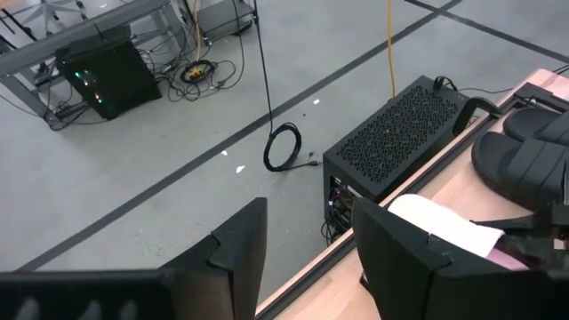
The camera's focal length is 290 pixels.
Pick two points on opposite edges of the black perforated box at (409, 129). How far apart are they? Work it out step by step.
Physical size ≈ 67.6 cm
Edges: (323, 200), (457, 91)
Apparent size = sqrt((457 - 323)^2 + (200 - 91)^2) = 173 px
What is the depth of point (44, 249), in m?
1.577
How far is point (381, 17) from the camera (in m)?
2.545
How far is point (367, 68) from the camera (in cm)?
216.5
